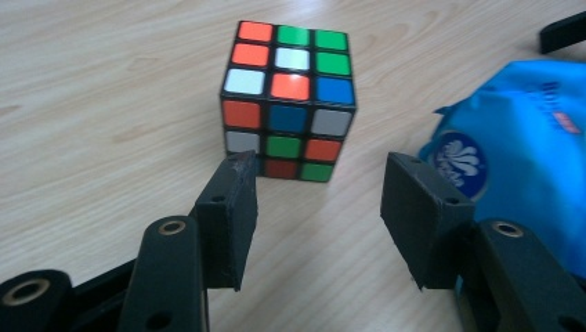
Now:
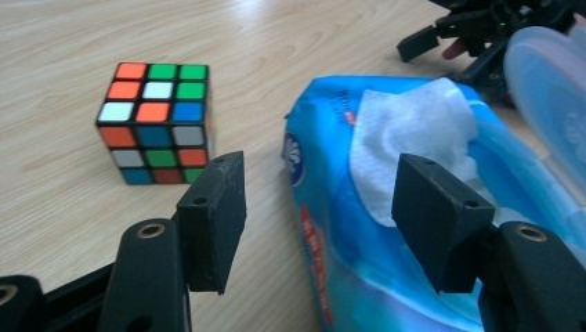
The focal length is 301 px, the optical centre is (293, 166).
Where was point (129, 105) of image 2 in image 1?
[259, 75]
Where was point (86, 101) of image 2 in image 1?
[179, 67]
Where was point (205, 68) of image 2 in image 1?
[344, 36]
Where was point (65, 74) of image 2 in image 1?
[156, 34]
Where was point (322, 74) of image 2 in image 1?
[445, 60]
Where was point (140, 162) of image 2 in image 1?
[256, 149]
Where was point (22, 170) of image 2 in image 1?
[112, 142]
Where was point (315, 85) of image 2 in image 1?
[509, 70]
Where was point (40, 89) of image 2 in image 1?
[131, 49]
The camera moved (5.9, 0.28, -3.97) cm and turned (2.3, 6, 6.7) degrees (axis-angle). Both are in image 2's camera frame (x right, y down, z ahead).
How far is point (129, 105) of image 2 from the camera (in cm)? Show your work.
Same point in image 1: (259, 75)
Lens distortion: small
Without the rotation = (259, 75) rotated by (-2.3, -6, -6.7) degrees = (217, 93)
Disparity in x = 217 - 129 = 88 px
Pixels from centre = 217 - 293 = -76 px
Depth = (focal length · move right - pixels from centre · move ahead) / disparity = (301 · 5.9 - (-76) · (-3.97)) / 88 = (1775.9 - 301.72) / 88 = 1474.18 / 88 = 16.8 cm
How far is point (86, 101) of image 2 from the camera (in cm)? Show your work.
Same point in image 1: (179, 67)
Lens distortion: small
Without the rotation = (179, 67) rotated by (-2.3, -6, -6.7) degrees = (132, 92)
Disparity in x = 132 - 86 = 46 px
Pixels from centre = 132 - 293 = -161 px
Depth = (focal length · move right - pixels from centre · move ahead) / disparity = (301 · 5.9 - (-161) · (-3.97)) / 46 = (1775.9 - 639.17) / 46 = 1136.73 / 46 = 24.7 cm
